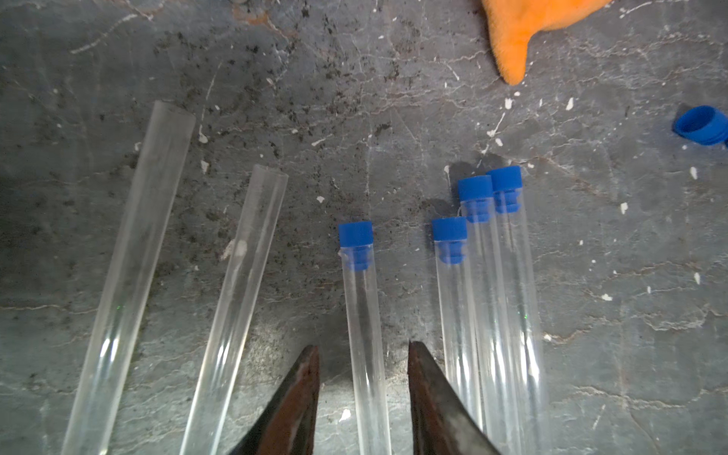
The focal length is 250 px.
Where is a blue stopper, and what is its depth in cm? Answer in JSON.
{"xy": [474, 187], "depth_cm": 12.0}
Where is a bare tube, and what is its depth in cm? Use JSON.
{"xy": [266, 188], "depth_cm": 12.2}
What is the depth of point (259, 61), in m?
0.124
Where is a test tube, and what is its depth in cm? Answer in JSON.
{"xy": [355, 232], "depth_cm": 11.3}
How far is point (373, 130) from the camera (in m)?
0.129
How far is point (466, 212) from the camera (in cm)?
12.5
